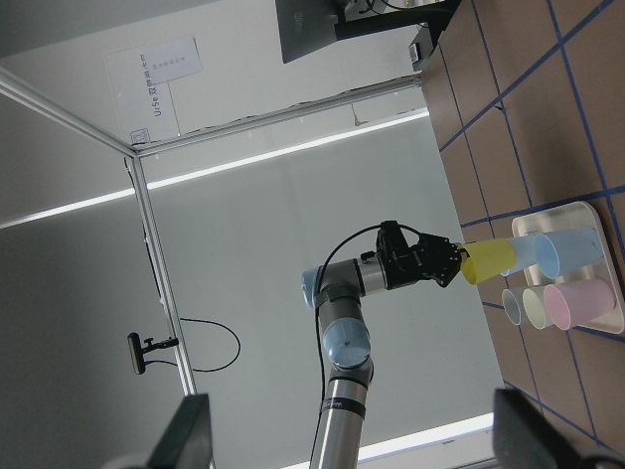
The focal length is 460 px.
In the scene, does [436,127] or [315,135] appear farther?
[315,135]

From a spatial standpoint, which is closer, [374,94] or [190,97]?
[374,94]

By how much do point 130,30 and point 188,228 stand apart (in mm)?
1161

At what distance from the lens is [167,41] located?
99.98 inches

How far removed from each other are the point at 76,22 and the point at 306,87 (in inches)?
52.85

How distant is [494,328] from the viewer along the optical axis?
1.365m

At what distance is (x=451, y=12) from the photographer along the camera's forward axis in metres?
1.106

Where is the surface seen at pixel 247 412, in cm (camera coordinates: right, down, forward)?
(-32.8, 90.6, 234.2)

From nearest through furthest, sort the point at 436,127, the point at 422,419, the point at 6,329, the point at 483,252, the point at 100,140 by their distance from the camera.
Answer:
the point at 483,252
the point at 100,140
the point at 436,127
the point at 422,419
the point at 6,329

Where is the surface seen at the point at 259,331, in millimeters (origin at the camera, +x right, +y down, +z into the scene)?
(-270, 498, 2365)

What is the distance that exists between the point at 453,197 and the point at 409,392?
128.1cm

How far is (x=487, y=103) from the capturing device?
1.000 m

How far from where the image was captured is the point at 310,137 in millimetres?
2428

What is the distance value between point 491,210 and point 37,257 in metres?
2.325

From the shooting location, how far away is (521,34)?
0.795 metres

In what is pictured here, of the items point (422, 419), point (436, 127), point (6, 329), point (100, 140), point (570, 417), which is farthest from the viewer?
point (6, 329)

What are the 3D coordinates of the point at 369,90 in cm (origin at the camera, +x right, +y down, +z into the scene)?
(17.4, -44.2, 140.8)

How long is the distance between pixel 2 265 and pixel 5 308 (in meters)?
0.228

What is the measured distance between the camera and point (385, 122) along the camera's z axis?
2.422 m

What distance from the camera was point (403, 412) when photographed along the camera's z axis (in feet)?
7.527

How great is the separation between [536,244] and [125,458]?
7.808ft

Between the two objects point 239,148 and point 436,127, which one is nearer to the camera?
point 436,127

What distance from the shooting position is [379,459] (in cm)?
226.5
